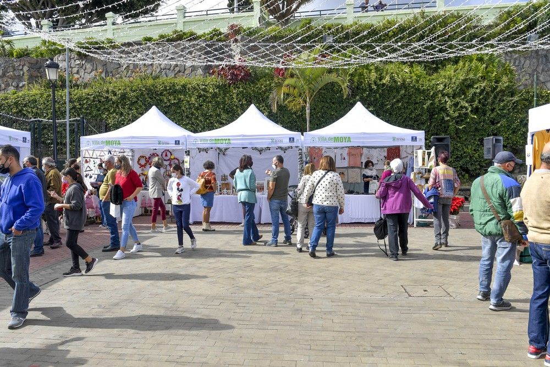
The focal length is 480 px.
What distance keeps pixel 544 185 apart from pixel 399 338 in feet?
5.87

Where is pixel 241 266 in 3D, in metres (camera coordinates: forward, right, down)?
(7.36, -0.52, 1.28)

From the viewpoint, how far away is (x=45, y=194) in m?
7.90

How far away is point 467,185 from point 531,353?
49.6 ft

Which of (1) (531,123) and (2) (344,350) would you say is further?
(1) (531,123)

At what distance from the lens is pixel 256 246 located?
9.15 metres

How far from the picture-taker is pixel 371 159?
14750 mm

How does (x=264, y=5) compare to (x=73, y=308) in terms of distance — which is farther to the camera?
(x=264, y=5)

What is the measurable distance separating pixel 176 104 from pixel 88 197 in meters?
8.56

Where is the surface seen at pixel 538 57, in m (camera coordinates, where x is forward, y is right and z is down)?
(19.23, 10.64, -5.09)

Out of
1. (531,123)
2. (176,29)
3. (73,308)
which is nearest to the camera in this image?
(73,308)

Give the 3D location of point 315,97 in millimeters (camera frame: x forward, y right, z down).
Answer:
(18641, 1605, -3361)

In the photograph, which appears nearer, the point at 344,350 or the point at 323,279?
the point at 344,350

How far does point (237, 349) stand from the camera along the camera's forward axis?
4.04 m

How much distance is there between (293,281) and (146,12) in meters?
28.4

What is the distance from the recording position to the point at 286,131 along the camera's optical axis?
12.3 m

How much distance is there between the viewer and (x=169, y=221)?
1293cm

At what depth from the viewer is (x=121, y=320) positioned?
4.80 meters

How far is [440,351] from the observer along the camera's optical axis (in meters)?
3.97

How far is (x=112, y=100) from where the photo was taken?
20.3 metres

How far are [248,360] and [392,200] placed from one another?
461cm

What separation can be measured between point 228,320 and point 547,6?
18888 mm

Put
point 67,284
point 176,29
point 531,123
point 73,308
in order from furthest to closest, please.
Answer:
1. point 176,29
2. point 531,123
3. point 67,284
4. point 73,308
